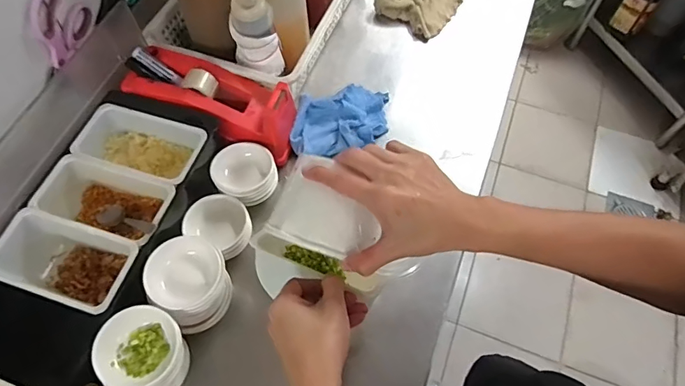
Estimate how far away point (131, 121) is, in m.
0.517
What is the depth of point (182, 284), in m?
0.441
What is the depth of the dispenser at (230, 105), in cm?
57.4
